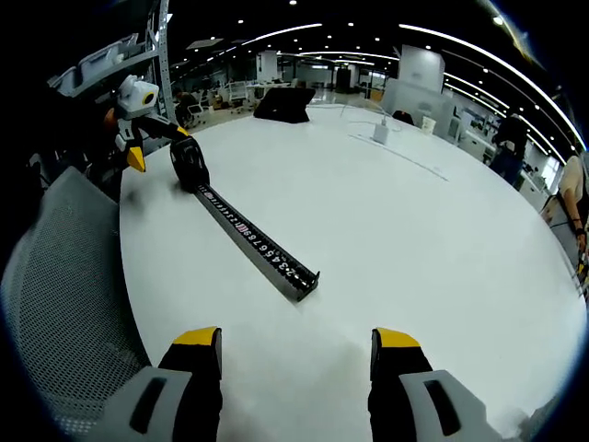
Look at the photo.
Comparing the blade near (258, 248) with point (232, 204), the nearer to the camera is the blade near (258, 248).
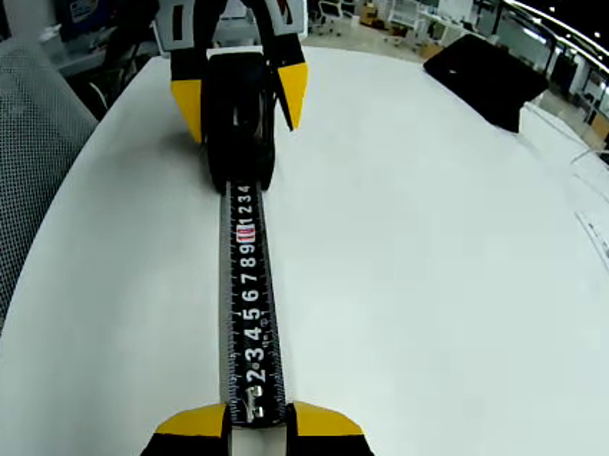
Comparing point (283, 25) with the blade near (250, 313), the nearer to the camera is the blade near (250, 313).
